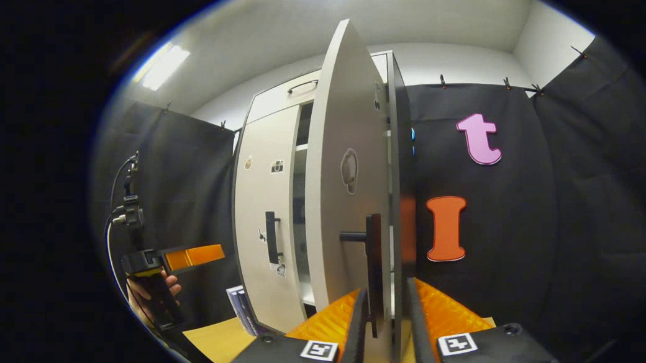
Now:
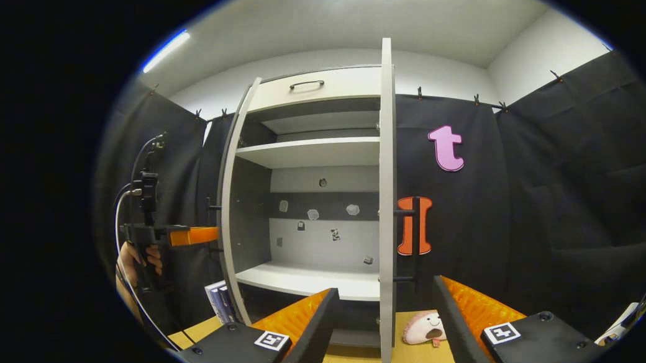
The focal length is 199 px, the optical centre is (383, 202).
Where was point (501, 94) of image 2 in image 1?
[533, 76]
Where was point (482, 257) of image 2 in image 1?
[523, 264]
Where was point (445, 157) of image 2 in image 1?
[478, 150]
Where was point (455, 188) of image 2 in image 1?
[493, 184]
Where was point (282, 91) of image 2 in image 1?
[282, 96]
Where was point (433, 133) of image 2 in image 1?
[462, 123]
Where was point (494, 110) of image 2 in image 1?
[529, 93]
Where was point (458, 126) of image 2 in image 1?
[491, 114]
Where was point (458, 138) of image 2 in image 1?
[492, 127]
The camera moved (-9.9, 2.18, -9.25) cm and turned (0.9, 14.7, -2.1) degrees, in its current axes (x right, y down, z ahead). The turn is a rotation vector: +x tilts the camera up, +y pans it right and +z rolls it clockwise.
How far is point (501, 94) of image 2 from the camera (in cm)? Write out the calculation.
Match in image 1: (533, 76)
Lens distortion: too large to triangulate
Depth by eye ≈ 137.4 cm
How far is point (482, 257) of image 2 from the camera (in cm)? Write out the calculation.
Match in image 1: (523, 264)
Lens distortion: too large to triangulate
Depth by eye ≈ 93.3 cm
